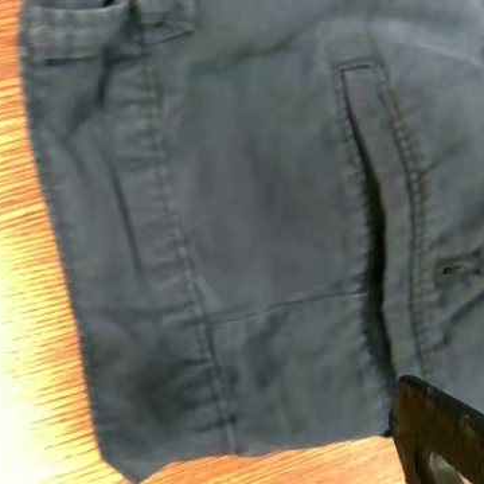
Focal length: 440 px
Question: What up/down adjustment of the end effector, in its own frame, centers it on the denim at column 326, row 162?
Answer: Up 0.024 meters.

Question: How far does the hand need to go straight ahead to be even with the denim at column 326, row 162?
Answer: 0.104 meters.

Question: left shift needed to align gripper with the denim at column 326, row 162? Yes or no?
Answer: No.

